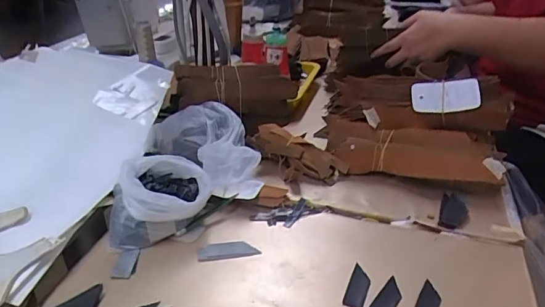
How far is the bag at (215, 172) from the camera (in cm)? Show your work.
Endpoints: (108, 226), (260, 154)
Real span ≈ 25.1 cm
Span in pixels = √((260 − 108)² + (226 − 154)²) = 168 px
Focal length ≈ 440 px
Depth = focal length × real span / span in pixels = 440 × 25.1 / 168 = 65.7 cm
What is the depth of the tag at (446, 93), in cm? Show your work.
Endpoints: (411, 100), (481, 93)
Real span ≈ 11.6 cm
Span in pixels = √((481 − 411)² + (100 − 93)²) = 70 px
Depth = focal length × real span / span in pixels = 440 × 11.6 / 70 = 72.9 cm
